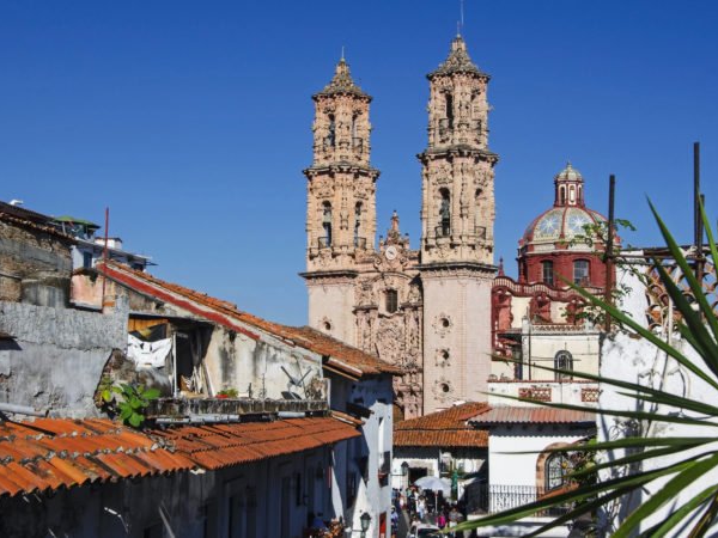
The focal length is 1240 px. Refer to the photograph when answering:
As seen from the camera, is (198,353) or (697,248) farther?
(198,353)

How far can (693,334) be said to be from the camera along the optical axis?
7.62m

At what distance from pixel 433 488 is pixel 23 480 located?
36.5 meters

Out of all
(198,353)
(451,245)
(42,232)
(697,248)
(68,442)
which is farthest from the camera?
(451,245)

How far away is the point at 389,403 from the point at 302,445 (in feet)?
59.1

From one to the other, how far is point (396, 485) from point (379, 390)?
844 inches

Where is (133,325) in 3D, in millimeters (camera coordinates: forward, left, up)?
(17885, 3261, -822)

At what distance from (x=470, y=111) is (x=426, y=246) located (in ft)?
25.5

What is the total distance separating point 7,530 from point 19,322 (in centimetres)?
217

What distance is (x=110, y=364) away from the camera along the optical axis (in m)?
13.6

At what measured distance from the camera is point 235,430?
16.5 metres

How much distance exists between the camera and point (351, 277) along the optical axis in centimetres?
7151

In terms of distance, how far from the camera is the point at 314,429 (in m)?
20.9

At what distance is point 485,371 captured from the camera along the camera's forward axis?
6545 centimetres

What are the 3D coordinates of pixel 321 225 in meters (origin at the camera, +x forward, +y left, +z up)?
(72.14, 2.20, 2.55)

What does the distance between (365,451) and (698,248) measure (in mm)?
19825

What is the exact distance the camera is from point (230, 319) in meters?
23.4

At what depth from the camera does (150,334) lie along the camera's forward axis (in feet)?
58.8

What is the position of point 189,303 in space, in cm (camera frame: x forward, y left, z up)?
(2304, 315, -64)

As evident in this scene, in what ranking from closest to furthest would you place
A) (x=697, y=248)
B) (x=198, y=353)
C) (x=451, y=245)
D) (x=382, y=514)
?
(x=697, y=248), (x=198, y=353), (x=382, y=514), (x=451, y=245)

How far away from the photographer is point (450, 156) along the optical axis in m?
67.0
